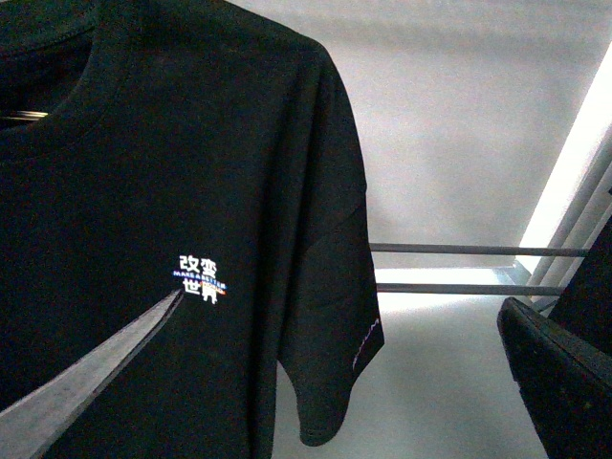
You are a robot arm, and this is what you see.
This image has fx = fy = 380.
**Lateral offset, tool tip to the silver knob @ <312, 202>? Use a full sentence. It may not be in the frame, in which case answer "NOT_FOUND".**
NOT_FOUND

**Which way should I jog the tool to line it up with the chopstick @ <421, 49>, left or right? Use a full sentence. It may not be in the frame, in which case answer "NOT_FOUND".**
NOT_FOUND

**Give the pixel coordinates of a black T-shirt. It may not be in the frame, in which case answer "NOT_FOUND".**
<192, 172>

